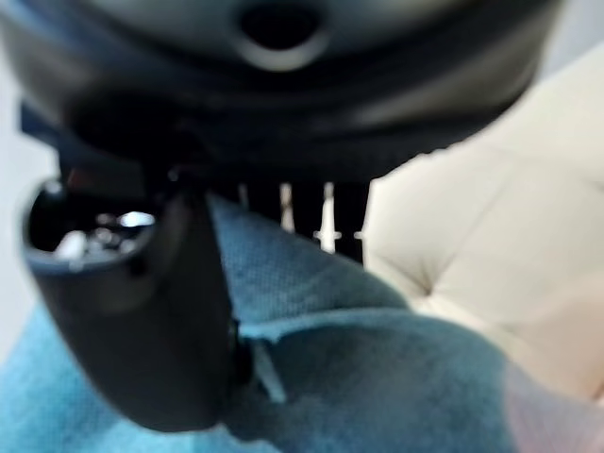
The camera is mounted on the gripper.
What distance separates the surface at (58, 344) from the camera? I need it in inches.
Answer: Around 3.3 in
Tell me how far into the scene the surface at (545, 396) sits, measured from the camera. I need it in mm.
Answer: Around 97 mm
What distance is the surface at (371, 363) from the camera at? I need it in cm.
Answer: Around 9.5 cm
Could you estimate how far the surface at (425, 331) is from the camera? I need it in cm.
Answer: Around 10.4 cm
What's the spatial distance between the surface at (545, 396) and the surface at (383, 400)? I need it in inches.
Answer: Around 2.3 in
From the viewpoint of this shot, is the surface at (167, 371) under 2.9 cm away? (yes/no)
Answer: No
